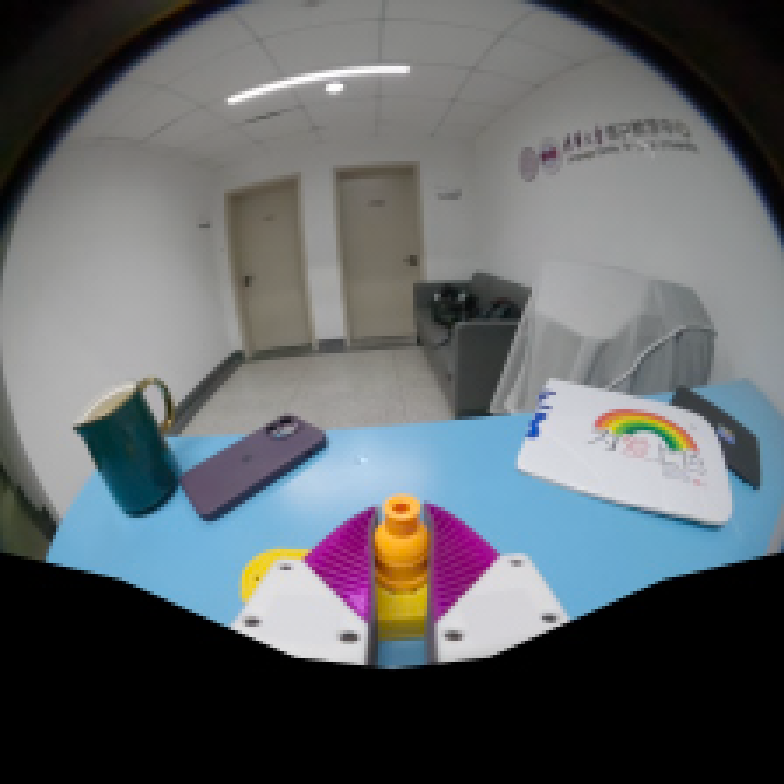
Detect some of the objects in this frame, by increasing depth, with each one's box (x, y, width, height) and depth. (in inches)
yellow plastic object: [374, 584, 53, 56]; 5.1 in
yellow plastic object: [374, 494, 53, 101]; 5.3 in
yellow plastic object: [242, 550, 66, 52]; 6.1 in
purple smartphone: [182, 416, 144, 106]; 12.2 in
gray sofa: [413, 273, 119, 143]; 62.2 in
black bag: [430, 284, 46, 45]; 95.0 in
beige door: [231, 182, 81, 172]; 112.6 in
beige door: [336, 168, 84, 172]; 115.9 in

